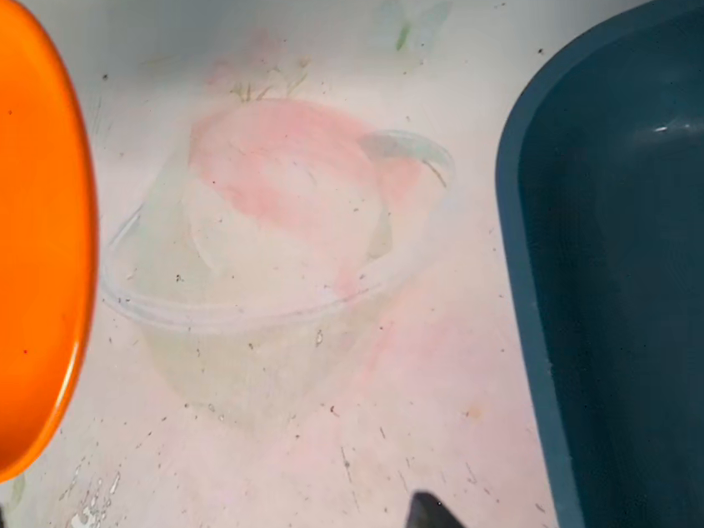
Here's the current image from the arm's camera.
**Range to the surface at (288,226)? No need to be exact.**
Around 34 cm.

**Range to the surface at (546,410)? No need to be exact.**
Around 22 cm.

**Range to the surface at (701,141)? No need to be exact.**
Around 27 cm.

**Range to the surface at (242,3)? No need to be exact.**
Around 37 cm.

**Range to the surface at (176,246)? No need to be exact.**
Around 38 cm.

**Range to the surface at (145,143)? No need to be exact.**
Around 40 cm.

